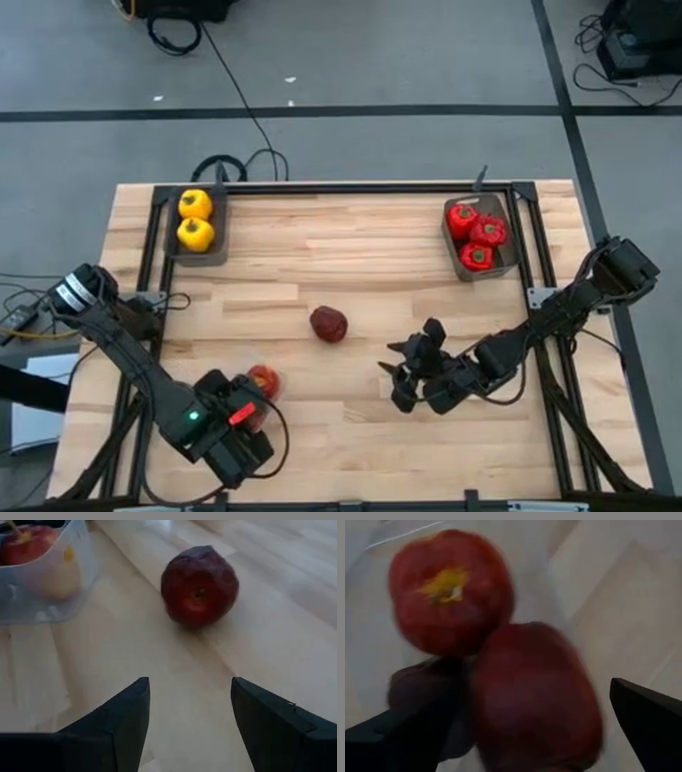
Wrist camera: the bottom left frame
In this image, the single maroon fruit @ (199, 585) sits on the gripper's right.
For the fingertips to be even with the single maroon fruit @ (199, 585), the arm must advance 0.106 m.
